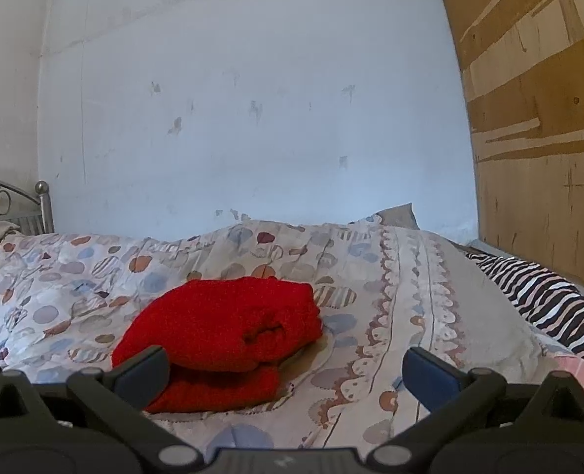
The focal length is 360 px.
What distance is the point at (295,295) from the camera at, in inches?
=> about 19.4 in
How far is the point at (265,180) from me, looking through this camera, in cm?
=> about 167.0 cm
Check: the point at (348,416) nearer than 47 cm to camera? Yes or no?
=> yes
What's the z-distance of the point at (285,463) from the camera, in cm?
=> about 5.1 cm
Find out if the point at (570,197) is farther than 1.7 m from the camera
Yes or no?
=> no
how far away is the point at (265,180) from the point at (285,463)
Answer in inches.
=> about 65.0 in
